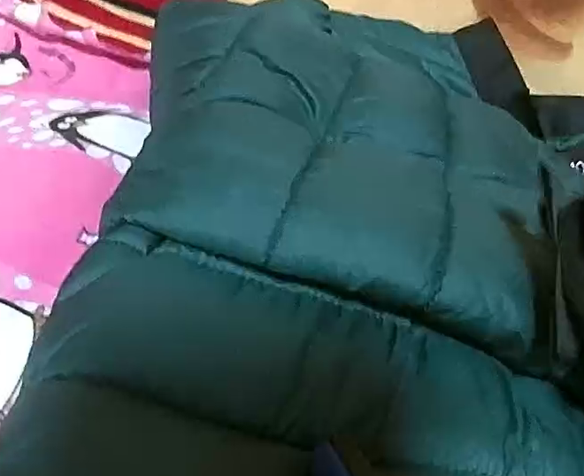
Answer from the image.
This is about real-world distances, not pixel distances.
How far do you reckon point column 403, row 66 is from point column 412, row 410? -> Around 19.9 cm
Please tell me the depth of the dark green puffer jacket at column 321, row 260 as seen from the camera. -> Around 14.5 cm
Where along the depth axis is point column 296, row 124, counting from the camera? -> Around 18.5 cm
Estimate the camera's range to point column 531, row 45. -> Around 30.4 cm
